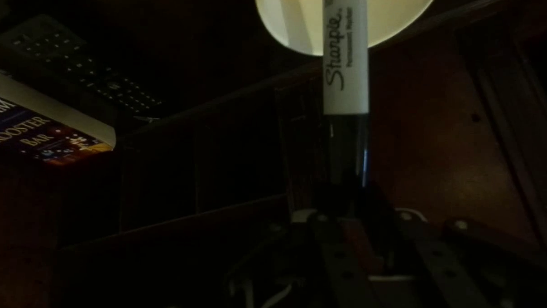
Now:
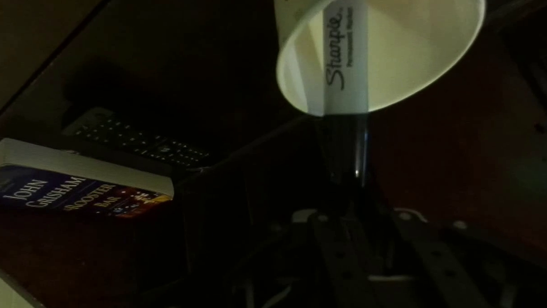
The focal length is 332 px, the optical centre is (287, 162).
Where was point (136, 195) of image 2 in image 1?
[72, 138]
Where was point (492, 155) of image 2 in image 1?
[433, 137]
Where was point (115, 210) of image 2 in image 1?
[44, 152]
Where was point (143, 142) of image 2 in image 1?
[91, 72]
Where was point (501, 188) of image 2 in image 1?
[436, 166]
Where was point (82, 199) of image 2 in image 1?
[7, 131]
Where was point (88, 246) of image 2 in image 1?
[6, 189]
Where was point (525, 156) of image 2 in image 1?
[460, 140]
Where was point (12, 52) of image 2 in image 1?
out of view
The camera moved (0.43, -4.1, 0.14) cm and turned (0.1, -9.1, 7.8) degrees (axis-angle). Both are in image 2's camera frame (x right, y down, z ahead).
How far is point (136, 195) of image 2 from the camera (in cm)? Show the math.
Same point in image 1: (72, 138)
Lens distortion: small
Corrected for the turn = (72, 138) rotated by (-0.1, 9.1, -7.8) degrees = (139, 164)
Parallax in y = 164 - 195 = -31 px
Pixels from centre = 164 - 162 = 2 px
Depth = (focal length * move down - pixels from centre * move ahead) / parallax = (332 * (-4.1) - 2 * 0.14) / (-31) = (-1361.2 - 0.28) / (-31) = -1361.48 / (-31) = 43.9 cm
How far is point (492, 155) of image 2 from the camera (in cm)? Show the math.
Same point in image 1: (433, 137)
Lens distortion: small
Corrected for the turn = (433, 137) rotated by (-0.1, 9.1, -7.8) degrees = (496, 110)
Parallax in y = 110 - 155 = -45 px
Pixels from centre = 110 - 162 = -52 px
Depth = (focal length * move down - pixels from centre * move ahead) / parallax = (332 * (-4.1) - (-52) * 0.14) / (-45) = (-1361.2 - (-7.28)) / (-45) = -1353.92 / (-45) = 30.1 cm
